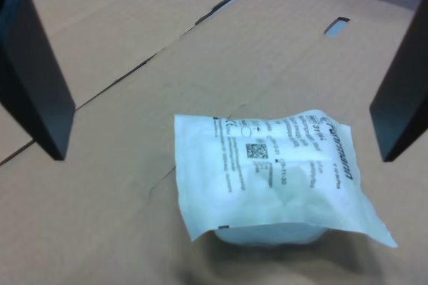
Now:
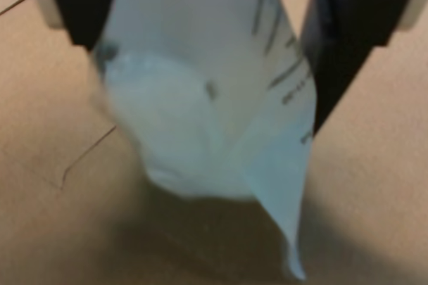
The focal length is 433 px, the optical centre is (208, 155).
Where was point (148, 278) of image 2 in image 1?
[212, 258]
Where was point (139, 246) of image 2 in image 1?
[206, 241]
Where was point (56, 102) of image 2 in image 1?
[150, 156]
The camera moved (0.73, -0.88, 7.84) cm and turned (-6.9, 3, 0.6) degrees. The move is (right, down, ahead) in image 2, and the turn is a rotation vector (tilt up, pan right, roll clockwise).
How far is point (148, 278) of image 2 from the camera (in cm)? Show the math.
In image 1: (212, 258)
Lens distortion: small
With the camera's turn undone = (212, 258) rotated by (6.9, -3, -0.6) degrees = (190, 204)
Parallax in y = 204 - 278 = -74 px
Pixels from centre = 204 - 155 = 49 px
Depth = (focal length * move down - pixels from centre * move ahead) / parallax = (433 * (-0.88) - 49 * 7.84) / (-74) = (-381.04 - 384.16) / (-74) = -765.2 / (-74) = 10.3 cm
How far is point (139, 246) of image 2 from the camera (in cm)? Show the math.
In image 1: (206, 241)
Lens distortion: small
With the camera's turn undone = (206, 241) rotated by (6.9, -3, -0.6) degrees = (184, 188)
Parallax in y = 188 - 246 = -58 px
Pixels from centre = 188 - 155 = 33 px
Depth = (focal length * move down - pixels from centre * move ahead) / parallax = (433 * (-0.88) - 33 * 7.84) / (-58) = (-381.04 - 258.72) / (-58) = -639.76 / (-58) = 11.0 cm
